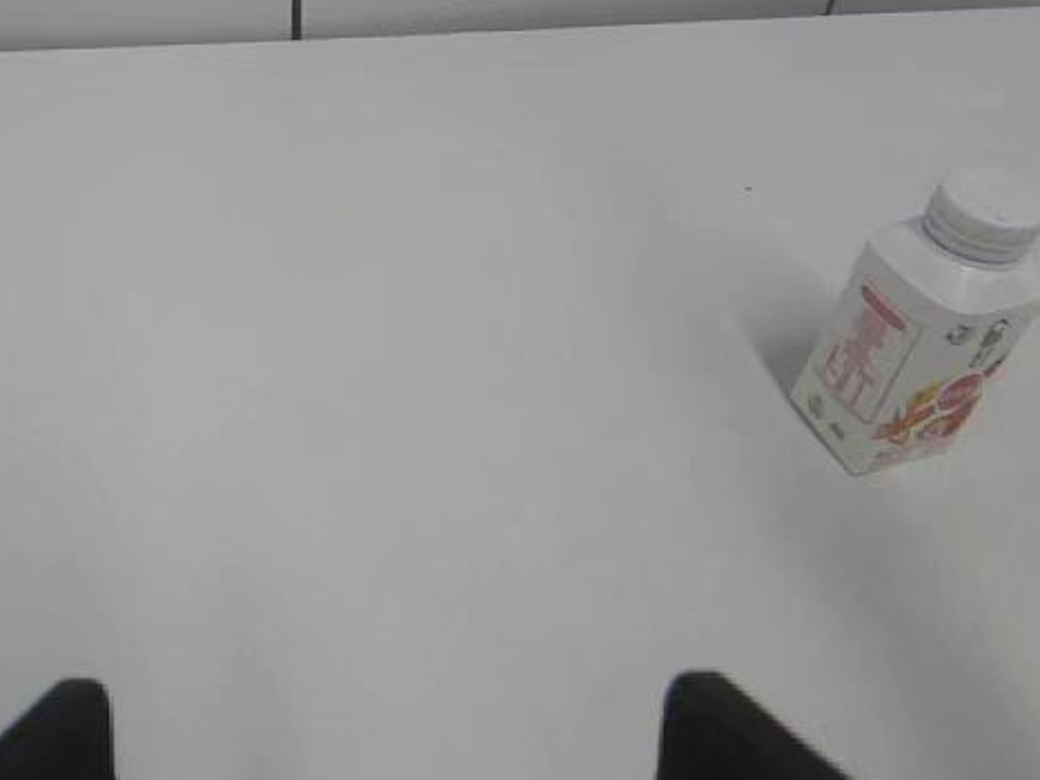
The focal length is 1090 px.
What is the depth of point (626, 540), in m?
0.450
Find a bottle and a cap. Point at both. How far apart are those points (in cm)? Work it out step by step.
Bottle: at (945, 293), depth ≈ 41.9 cm
Cap: at (983, 215), depth ≈ 41.0 cm
Offset in the image plane ≈ 2.9 cm
Depth offset = 41.9 - 41.0 = 0.9 cm
Straight-line distance = sqrt(offset in the image plane^2 + depth offset^2) = sqrt(2.9^2 + 0.9^2) = 3.0 cm
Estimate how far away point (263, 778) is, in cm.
37.6
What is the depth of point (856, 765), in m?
0.387
